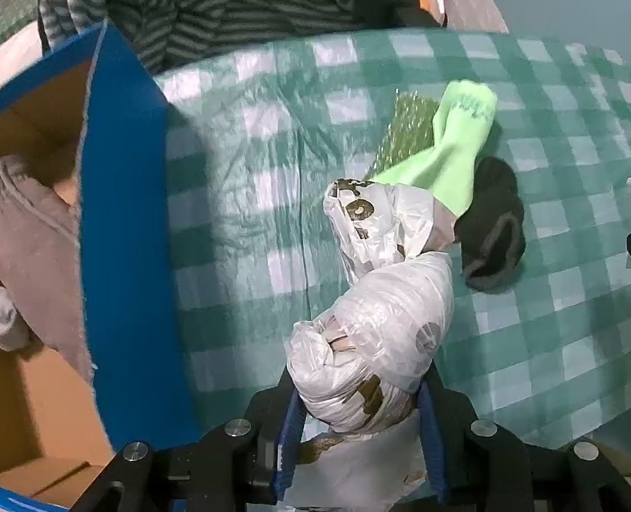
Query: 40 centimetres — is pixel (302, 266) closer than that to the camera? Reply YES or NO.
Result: YES
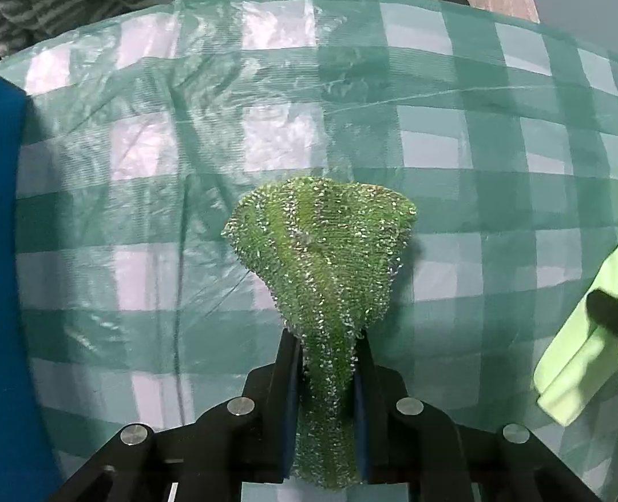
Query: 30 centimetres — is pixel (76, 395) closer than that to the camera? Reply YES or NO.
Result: YES
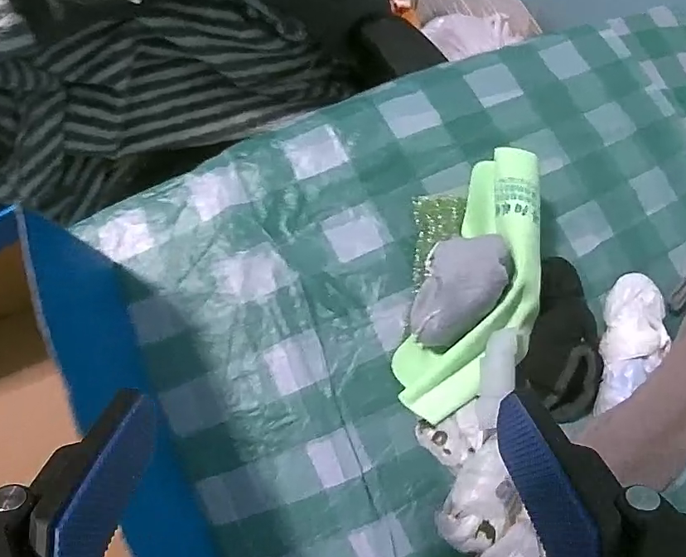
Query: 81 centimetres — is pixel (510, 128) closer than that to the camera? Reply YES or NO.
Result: YES
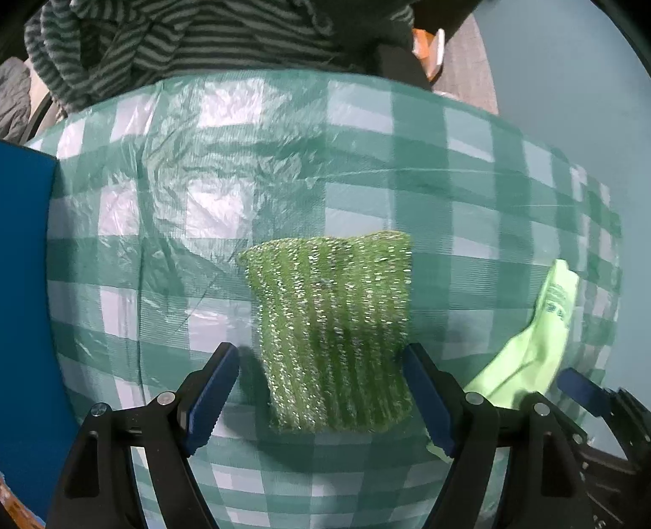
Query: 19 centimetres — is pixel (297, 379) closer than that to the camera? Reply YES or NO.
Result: YES
